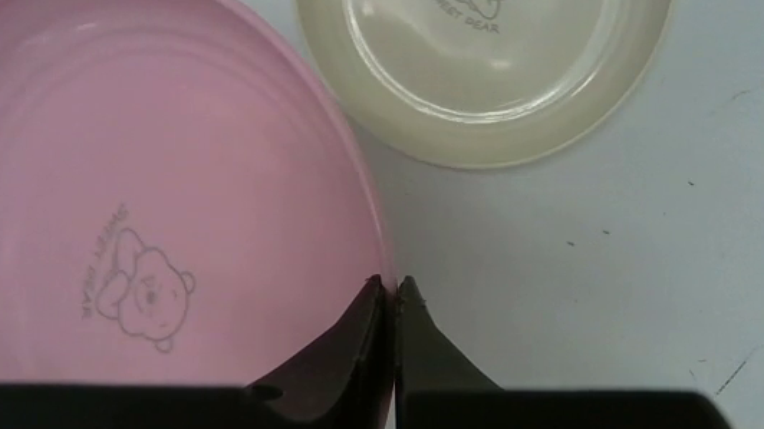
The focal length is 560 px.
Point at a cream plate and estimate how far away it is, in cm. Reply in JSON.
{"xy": [484, 10], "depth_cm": 31.3}
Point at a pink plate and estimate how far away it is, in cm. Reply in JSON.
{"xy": [168, 221], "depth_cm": 18.2}
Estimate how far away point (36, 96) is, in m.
0.19
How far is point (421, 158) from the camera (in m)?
0.34
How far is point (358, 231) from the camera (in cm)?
16.3
